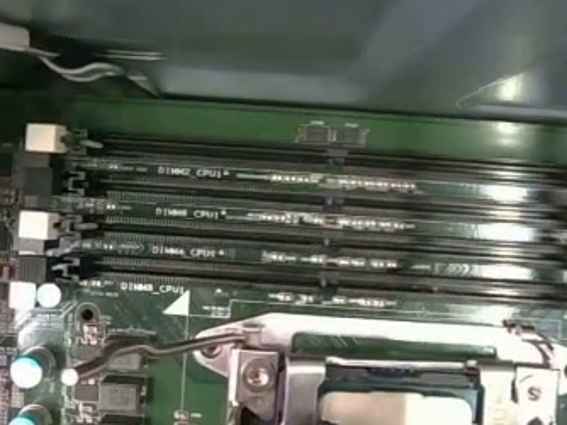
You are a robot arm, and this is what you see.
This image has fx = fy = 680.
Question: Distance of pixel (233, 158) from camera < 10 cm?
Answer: Nope

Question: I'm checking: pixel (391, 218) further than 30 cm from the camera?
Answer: Nope

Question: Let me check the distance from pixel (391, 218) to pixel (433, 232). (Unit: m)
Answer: About 0.012 m.

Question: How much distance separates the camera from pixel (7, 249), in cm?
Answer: Estimated at 17.2 cm.

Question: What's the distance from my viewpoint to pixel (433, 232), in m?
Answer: Estimated at 0.175 m.

